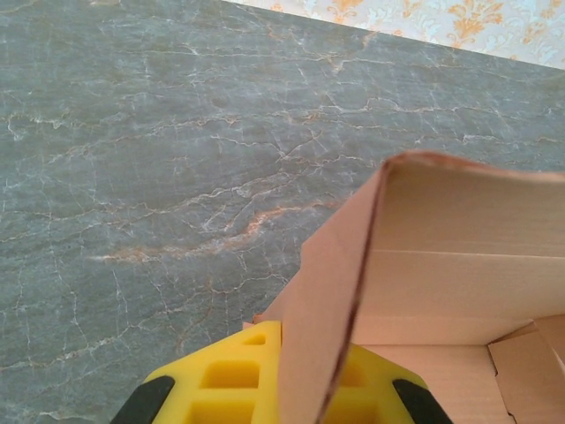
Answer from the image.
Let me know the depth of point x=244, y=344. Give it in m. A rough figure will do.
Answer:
Around 0.08 meters.
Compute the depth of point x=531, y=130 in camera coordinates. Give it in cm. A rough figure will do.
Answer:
34 centimeters, roughly.
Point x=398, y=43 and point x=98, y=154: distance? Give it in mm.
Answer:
Estimated: 332 millimeters.
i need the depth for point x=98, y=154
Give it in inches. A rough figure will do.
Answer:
10 inches, roughly.
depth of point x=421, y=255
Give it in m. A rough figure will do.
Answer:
Estimated at 0.09 meters.
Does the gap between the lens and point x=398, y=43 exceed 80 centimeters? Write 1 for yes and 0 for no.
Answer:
0
